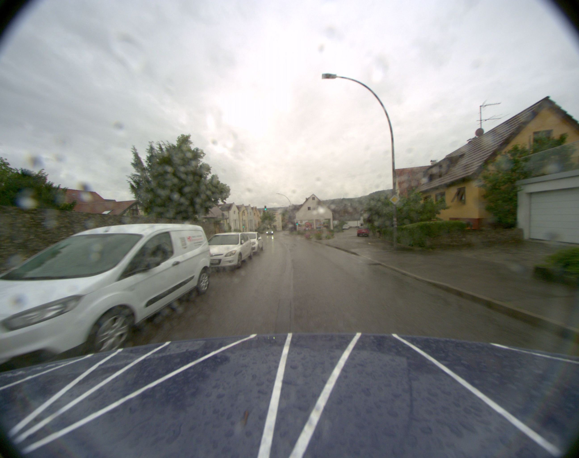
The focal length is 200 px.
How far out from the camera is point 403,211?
1380 centimetres

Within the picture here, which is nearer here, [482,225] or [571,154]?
[571,154]

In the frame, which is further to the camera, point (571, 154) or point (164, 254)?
point (571, 154)

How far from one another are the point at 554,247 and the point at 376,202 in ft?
35.3

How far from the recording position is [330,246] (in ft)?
55.8

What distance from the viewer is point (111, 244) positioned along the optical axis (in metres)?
3.23

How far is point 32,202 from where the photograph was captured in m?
17.8

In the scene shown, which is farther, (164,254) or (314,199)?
(314,199)

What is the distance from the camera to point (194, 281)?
4.56m

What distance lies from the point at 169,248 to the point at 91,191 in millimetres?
45430

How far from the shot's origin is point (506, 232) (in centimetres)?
954

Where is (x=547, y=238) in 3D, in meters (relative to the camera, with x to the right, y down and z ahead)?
(10.83, 0.30, 8.58)

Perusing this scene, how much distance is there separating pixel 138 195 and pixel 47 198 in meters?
13.1

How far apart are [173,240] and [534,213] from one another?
14.2 m

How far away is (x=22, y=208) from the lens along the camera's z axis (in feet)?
56.5

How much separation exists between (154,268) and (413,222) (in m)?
15.9

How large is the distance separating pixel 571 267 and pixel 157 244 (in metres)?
8.37

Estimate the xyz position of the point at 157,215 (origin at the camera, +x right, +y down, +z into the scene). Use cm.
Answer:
(-852, -99, 1297)

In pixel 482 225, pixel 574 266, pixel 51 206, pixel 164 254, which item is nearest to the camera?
pixel 164 254

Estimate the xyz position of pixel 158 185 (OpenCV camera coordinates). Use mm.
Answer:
(-8760, -3035, 13486)

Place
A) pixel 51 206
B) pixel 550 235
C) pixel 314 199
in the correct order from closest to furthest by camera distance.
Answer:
pixel 550 235, pixel 51 206, pixel 314 199

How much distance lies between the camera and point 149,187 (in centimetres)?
1299

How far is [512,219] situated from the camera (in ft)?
32.6
